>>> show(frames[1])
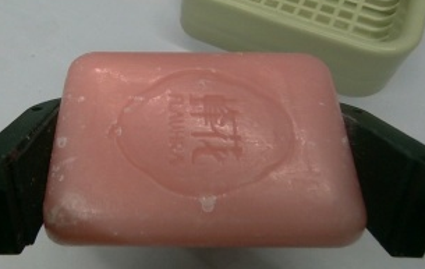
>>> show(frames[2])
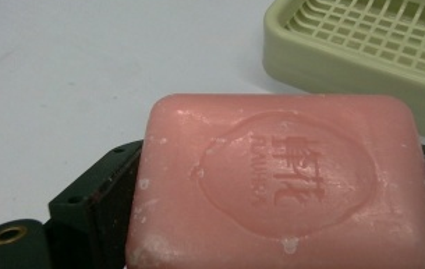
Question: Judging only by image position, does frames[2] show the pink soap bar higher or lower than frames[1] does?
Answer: Lower

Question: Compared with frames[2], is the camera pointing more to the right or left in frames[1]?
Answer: Right

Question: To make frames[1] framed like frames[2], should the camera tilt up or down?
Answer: Up

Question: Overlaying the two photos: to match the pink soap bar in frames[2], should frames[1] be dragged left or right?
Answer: Right

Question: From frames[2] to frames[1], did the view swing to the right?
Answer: Yes

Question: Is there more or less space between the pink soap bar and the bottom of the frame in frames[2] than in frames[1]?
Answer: Less

